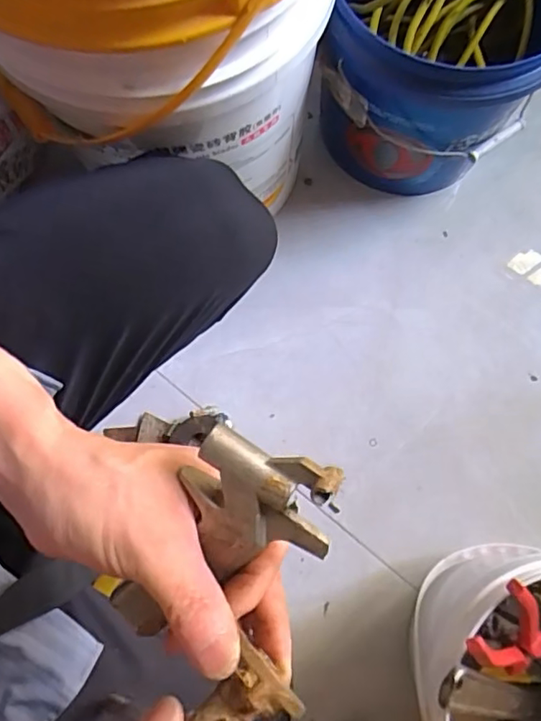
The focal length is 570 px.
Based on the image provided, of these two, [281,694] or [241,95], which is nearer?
[281,694]

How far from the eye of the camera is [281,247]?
0.73 metres

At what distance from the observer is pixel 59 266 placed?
38.7 cm

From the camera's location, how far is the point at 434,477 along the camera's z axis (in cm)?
68.7

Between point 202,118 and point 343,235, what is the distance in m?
0.33

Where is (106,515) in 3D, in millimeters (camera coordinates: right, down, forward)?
(-70, 65, 253)

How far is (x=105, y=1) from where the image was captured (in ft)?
1.03

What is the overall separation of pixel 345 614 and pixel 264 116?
0.53m

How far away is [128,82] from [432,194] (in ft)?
1.56

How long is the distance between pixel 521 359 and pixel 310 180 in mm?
362

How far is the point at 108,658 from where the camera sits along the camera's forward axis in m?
0.45

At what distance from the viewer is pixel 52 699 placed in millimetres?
404

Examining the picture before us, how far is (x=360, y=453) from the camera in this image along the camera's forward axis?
0.69m

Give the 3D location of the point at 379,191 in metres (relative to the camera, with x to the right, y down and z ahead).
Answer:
(0.148, -0.230, 0.753)

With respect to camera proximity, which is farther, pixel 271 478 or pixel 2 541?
pixel 2 541

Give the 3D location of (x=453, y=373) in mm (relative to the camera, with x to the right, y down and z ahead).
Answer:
(224, 14, 698)

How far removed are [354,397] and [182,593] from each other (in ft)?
1.58

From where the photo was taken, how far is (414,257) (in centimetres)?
72.9

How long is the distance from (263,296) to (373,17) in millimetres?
341

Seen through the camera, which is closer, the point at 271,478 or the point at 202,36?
the point at 271,478

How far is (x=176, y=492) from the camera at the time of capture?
0.27 meters

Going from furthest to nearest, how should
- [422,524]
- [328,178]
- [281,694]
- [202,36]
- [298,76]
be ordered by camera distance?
[328,178] > [422,524] > [298,76] > [202,36] > [281,694]

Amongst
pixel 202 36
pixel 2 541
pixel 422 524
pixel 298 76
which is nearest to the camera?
pixel 202 36
